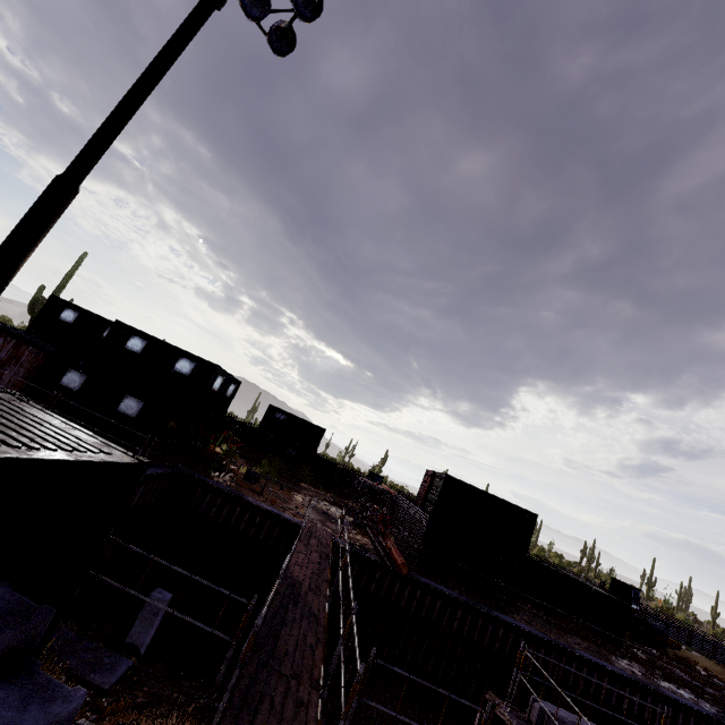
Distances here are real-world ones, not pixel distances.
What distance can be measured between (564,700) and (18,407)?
73.0 feet

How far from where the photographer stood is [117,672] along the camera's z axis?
4.75m

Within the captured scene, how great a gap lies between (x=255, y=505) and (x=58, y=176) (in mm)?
14728

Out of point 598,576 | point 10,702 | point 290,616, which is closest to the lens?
point 10,702

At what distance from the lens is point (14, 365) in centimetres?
1605

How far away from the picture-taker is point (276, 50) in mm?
7246

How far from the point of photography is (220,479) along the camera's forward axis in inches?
731

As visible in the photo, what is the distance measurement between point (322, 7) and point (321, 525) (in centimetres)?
1923

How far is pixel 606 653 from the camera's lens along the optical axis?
18156 millimetres

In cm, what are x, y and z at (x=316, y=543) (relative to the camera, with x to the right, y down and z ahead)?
(-188, 740, 1484)

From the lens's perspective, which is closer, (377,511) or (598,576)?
(377,511)

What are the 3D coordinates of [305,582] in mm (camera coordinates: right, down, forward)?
(-1637, 6306, 10375)

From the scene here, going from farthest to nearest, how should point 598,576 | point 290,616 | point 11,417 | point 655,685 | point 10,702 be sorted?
point 598,576 → point 655,685 → point 290,616 → point 11,417 → point 10,702

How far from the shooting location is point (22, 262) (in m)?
5.41

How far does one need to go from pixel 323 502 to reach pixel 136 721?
2315 cm

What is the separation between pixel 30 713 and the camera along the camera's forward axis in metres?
2.65

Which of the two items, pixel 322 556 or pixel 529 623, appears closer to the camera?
pixel 322 556

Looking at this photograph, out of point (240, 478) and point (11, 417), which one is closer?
point (11, 417)

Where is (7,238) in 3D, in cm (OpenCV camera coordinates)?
(-518, -181, 529)

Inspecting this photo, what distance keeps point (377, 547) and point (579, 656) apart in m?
10.0

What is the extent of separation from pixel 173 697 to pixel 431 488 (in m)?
21.6

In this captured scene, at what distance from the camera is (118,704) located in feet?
13.8

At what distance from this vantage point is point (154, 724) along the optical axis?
433 cm
